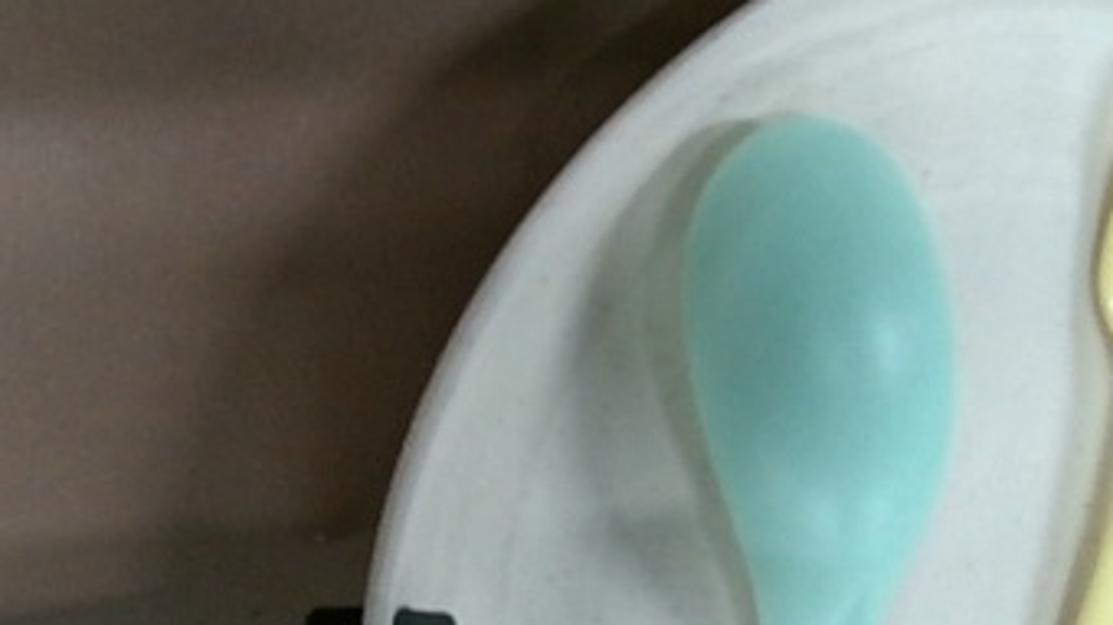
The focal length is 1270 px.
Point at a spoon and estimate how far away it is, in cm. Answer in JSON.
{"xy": [820, 332], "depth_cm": 15.9}
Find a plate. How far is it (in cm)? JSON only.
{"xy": [993, 34], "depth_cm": 17.2}
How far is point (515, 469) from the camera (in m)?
0.167
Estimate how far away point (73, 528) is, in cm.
16.0
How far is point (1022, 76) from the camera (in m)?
0.176
